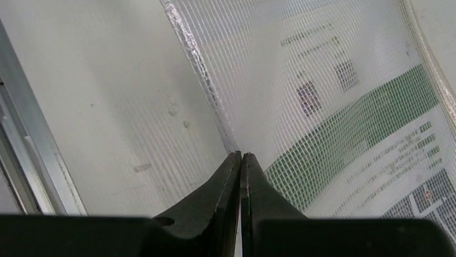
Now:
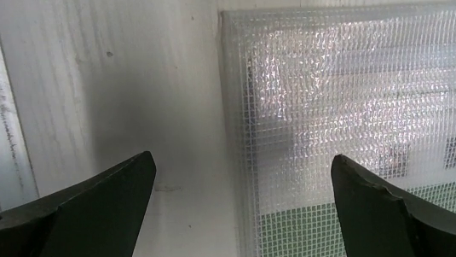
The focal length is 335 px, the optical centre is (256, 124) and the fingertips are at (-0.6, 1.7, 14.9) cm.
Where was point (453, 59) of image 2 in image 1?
[309, 3]
